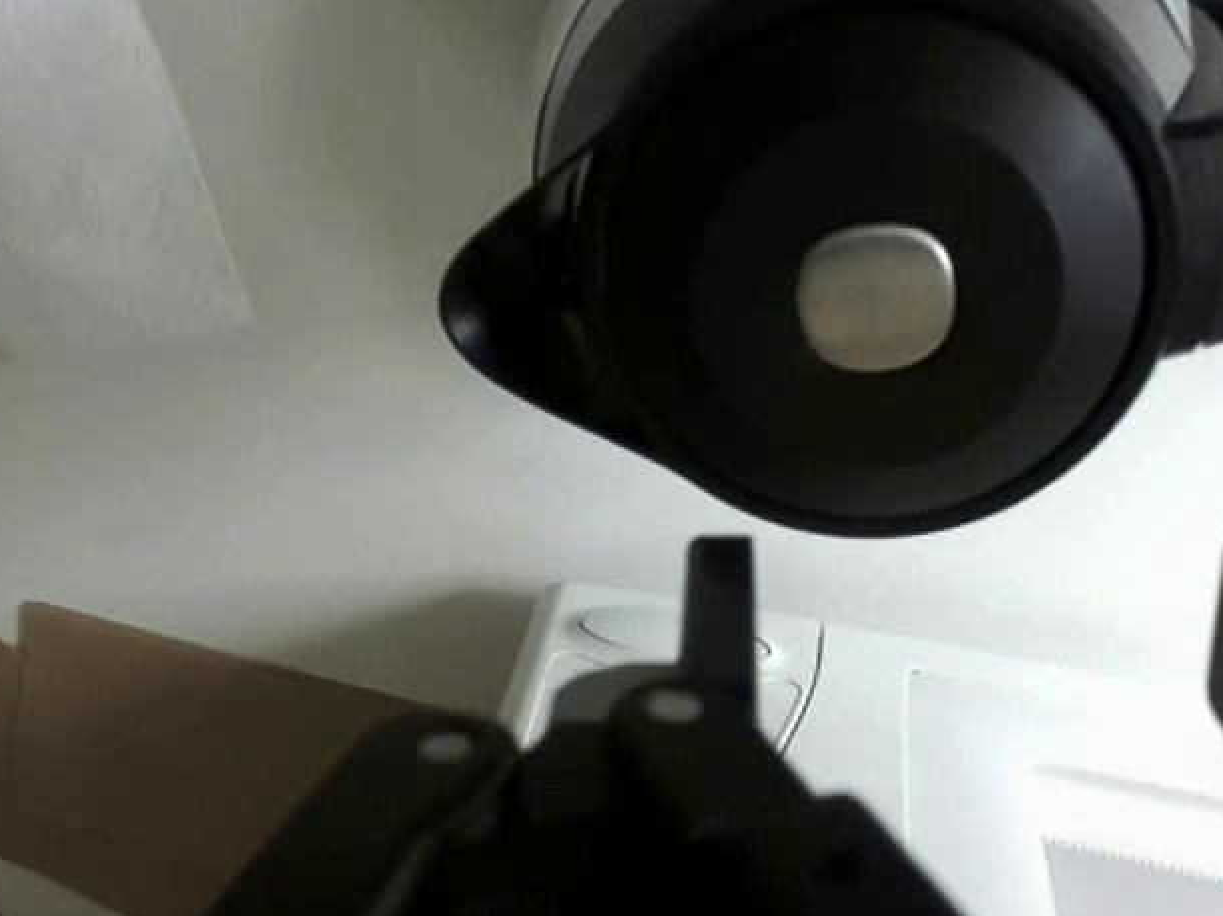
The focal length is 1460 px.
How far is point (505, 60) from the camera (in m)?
0.464
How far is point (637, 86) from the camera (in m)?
0.248
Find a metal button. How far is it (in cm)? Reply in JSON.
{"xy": [876, 268], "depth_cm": 24.7}
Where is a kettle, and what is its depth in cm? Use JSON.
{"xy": [948, 174], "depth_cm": 23.9}
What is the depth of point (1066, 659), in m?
0.551
